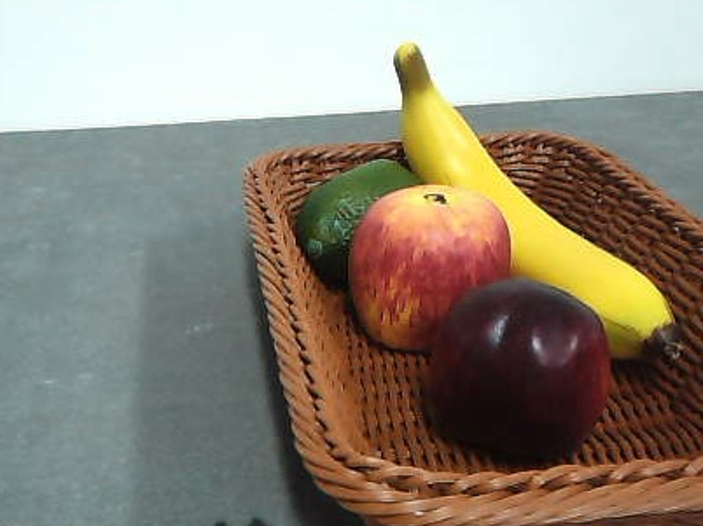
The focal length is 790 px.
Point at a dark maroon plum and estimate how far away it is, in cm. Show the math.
Location: (520, 369)
Endpoints: (493, 452), (549, 285)
Size in pixels = sqrt((549 - 493)^2 + (452 - 285)^2) = 176 px
True size ≈ 6.3 cm
Distance from the camera = focal length * true size / size in pixels = 790 * 6.3 / 176 = 28.3 cm
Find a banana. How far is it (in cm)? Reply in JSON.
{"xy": [443, 147], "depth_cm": 40.3}
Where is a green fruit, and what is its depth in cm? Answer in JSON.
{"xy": [338, 203], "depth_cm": 39.2}
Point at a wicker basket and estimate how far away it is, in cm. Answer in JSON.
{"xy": [675, 479], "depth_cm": 21.3}
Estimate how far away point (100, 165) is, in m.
0.62
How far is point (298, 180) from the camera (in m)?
0.44
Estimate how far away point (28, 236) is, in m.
0.51
